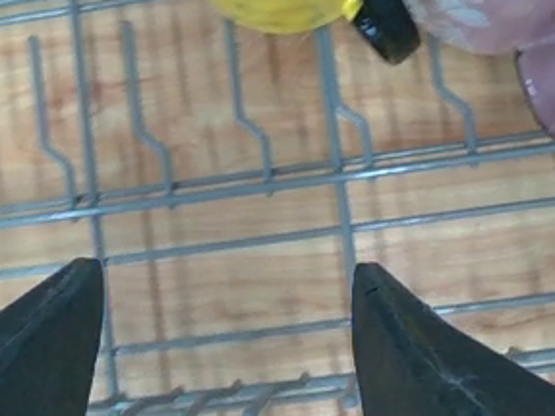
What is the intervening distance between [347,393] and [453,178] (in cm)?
11.1

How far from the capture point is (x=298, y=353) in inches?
14.02

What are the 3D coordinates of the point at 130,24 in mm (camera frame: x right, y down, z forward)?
(-73, -92, 370)

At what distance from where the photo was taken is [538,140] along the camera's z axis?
0.341 m

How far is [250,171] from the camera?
362mm

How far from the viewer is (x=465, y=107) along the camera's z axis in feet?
1.100

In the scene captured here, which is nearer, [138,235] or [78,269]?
[78,269]

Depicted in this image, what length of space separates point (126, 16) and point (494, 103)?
18.4cm

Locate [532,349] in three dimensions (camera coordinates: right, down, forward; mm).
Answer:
(116, 64, 348)

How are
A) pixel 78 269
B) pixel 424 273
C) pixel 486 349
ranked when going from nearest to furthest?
pixel 486 349 < pixel 78 269 < pixel 424 273

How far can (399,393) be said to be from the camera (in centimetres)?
10.2

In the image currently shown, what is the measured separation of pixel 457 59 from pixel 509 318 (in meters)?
0.123

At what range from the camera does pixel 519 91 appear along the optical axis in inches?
13.89

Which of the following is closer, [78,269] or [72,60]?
[78,269]

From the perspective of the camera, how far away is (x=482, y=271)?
35.0 centimetres

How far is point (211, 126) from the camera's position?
36.5 centimetres

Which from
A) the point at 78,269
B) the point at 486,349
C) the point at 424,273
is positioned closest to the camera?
the point at 486,349

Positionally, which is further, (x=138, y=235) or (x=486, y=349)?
(x=138, y=235)

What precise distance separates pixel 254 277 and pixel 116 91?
114 millimetres

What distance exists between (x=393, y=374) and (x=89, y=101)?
0.295 meters

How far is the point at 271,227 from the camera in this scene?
359 mm

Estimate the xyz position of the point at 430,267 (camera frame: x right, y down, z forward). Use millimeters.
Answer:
(71, 28, 353)
